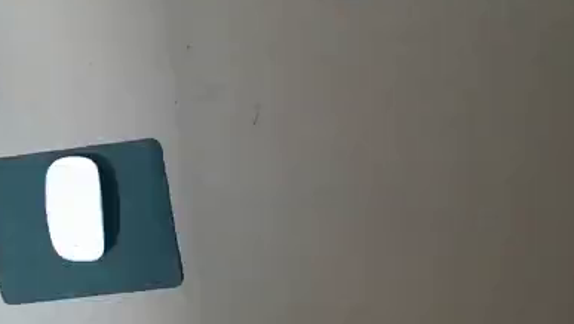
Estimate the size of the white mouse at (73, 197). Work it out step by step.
Real size ≈ 11.2 cm
Endpoints: (70, 156), (78, 261)
Apparent size = √((78 − 70)² + (261 − 156)²) = 105 px
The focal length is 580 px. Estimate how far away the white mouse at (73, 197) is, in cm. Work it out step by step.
Depth = focal length × real size ÷ apparent size = 580 × 11.2 ÷ 105 = 61.9 cm
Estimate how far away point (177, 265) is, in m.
0.627
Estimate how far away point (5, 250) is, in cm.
63.2
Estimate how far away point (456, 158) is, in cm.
59.6
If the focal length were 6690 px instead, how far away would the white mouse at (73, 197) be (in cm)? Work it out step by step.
Depth = focal length × real size ÷ apparent size = 6690 × 11.2 ÷ 105 = 713.6 cm
